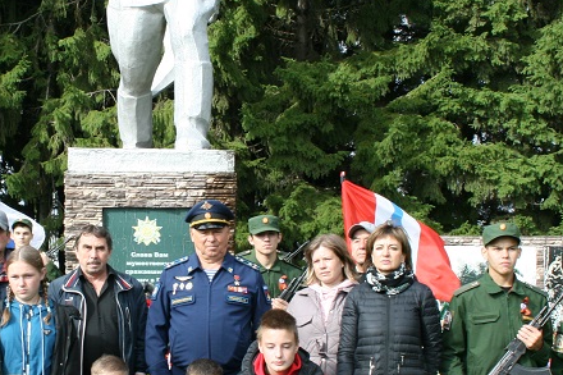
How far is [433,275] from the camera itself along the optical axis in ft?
25.6

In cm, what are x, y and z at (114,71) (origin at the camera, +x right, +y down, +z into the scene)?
(-243, -170, 1427)

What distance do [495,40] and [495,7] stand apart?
466 millimetres

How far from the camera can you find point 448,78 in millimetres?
13588

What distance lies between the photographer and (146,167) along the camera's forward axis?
6862 mm

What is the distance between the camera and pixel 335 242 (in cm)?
509

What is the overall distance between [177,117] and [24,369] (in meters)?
3.14

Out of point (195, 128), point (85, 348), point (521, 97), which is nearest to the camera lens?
point (85, 348)

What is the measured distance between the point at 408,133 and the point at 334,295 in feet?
27.6

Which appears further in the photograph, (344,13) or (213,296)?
(344,13)

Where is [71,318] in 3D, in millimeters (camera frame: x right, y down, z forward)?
(-1007, 626, 4630)

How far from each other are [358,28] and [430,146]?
7.57 feet

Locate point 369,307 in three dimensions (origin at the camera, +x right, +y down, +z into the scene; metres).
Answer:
(0.41, 0.57, 4.70)

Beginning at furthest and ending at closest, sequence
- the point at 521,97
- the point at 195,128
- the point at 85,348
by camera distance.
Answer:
the point at 521,97
the point at 195,128
the point at 85,348

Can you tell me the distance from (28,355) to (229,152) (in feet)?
9.37

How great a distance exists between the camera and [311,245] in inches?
205

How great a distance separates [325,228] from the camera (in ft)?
43.0

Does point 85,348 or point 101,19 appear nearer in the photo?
point 85,348

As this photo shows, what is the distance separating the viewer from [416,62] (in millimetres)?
13641

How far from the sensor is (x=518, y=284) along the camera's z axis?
191 inches

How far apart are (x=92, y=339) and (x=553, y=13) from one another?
11326mm

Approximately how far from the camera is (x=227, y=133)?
14.3 meters

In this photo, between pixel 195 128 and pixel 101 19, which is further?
pixel 101 19
